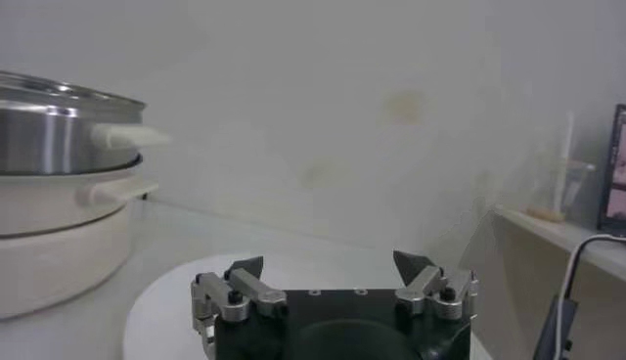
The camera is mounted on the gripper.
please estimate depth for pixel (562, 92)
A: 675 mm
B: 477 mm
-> A: 675 mm
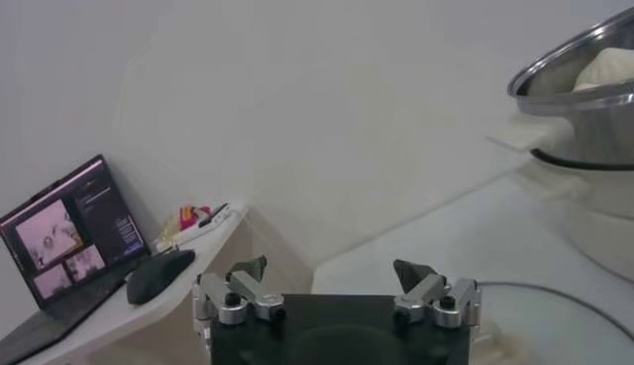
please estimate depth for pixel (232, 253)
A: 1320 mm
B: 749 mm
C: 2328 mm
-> B: 749 mm
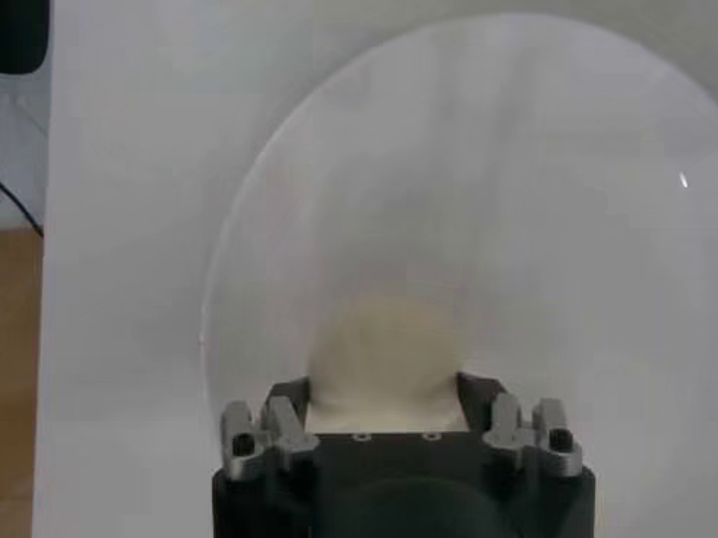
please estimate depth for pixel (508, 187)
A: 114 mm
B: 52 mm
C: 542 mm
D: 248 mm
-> D: 248 mm
